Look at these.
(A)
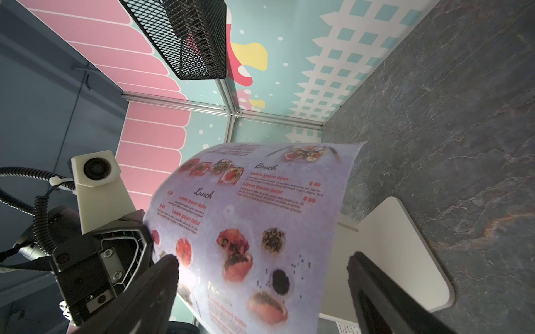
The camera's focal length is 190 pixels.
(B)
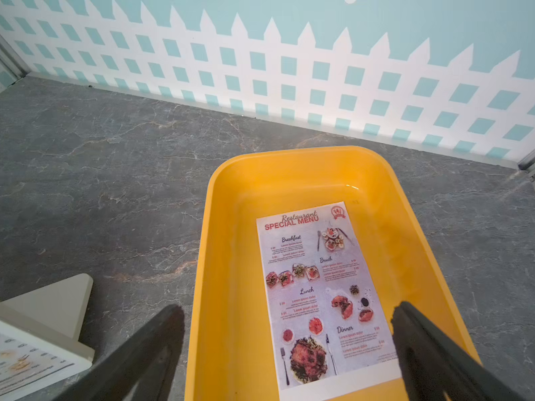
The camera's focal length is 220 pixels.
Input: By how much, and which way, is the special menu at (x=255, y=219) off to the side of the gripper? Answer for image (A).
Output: left 5mm
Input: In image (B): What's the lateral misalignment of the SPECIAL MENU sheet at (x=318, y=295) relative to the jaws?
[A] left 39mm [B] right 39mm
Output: [B]
